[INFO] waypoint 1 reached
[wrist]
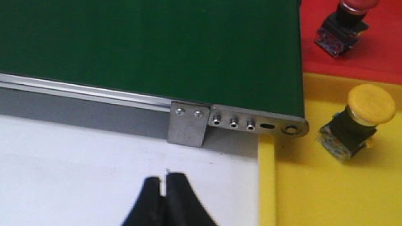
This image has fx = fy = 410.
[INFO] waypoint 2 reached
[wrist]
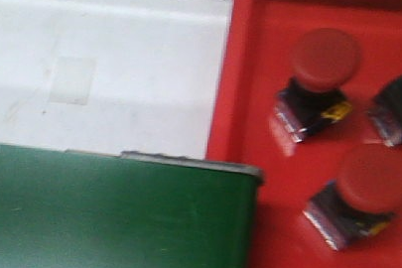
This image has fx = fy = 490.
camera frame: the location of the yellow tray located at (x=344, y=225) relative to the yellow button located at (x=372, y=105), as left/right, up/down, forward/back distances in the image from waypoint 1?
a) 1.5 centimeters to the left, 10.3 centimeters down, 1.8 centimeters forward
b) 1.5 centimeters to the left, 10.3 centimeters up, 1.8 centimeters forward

a) 1.5 centimeters to the left, 10.3 centimeters down, 1.8 centimeters forward

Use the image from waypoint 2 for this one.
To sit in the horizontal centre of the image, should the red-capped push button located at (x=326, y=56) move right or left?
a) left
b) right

a) left

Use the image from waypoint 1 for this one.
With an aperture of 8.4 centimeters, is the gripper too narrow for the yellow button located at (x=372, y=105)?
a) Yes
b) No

b) No

